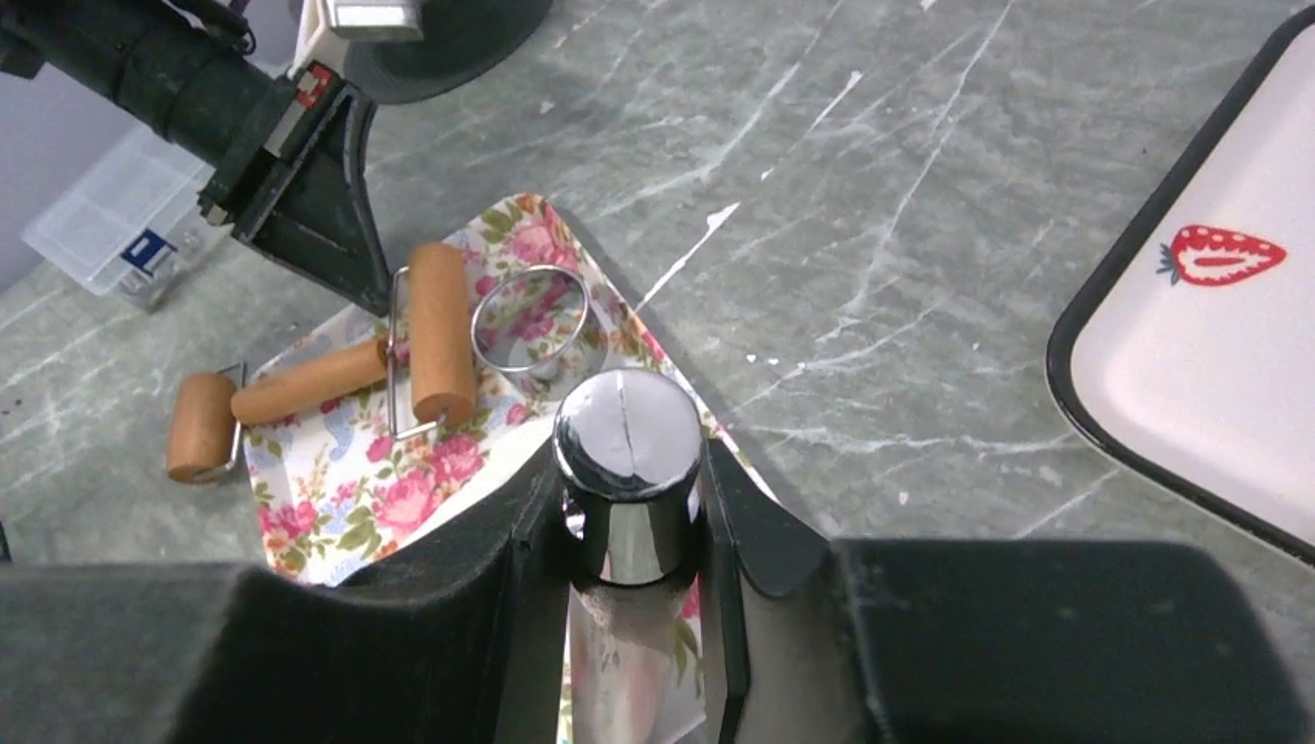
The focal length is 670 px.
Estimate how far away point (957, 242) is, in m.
0.32
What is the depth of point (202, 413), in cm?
36.5
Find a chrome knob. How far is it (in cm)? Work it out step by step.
Location: (627, 430)
Edge pixels: (563, 477), (695, 477)
Apparent size = 695 - 563 = 132 px
Real size: about 1.9 cm
Distance = focal length * real size / apparent size = 670 * 1.9 / 132 = 9.6 cm
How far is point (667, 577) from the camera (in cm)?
11.4
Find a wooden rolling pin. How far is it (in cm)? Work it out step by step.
Location: (345, 371)
Edge pixels: (231, 413), (383, 357)
Apparent size = sqrt((383 - 231)^2 + (413 - 357)^2) = 162 px
Real size: about 8.8 cm
Distance = focal length * real size / apparent size = 670 * 8.8 / 162 = 36.4 cm
